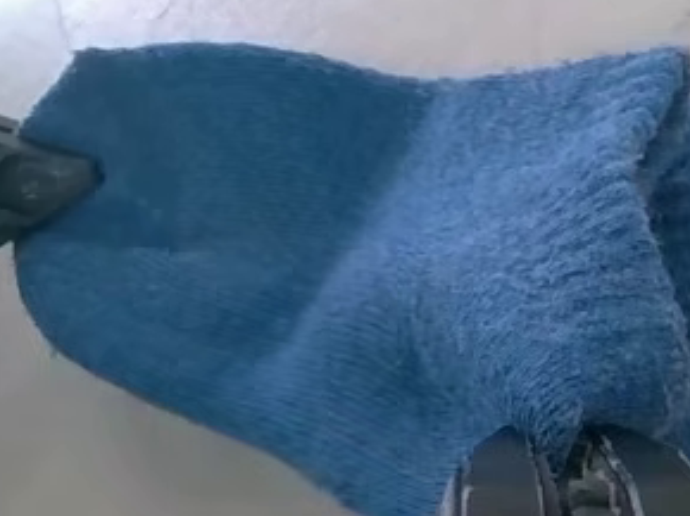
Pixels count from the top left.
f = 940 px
> Give me the range from the camera to the spot at pixel (198, 86).
21.7 cm
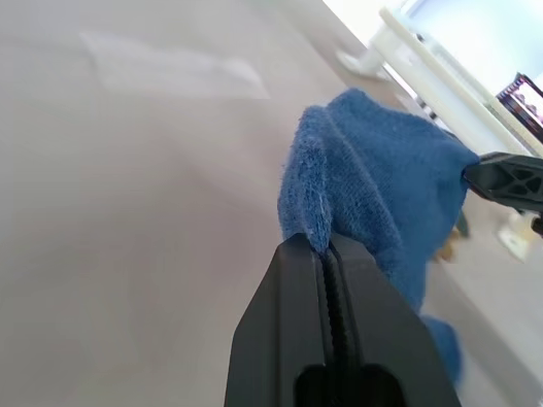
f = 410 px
> Give me the range from the camera to the spot at pixel (447, 89).
52.7 cm
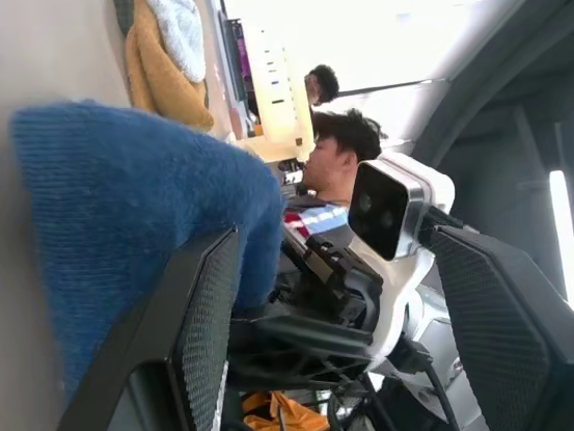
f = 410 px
> Give me the range from the camera to the spot at pixel (172, 81).
21.1 cm
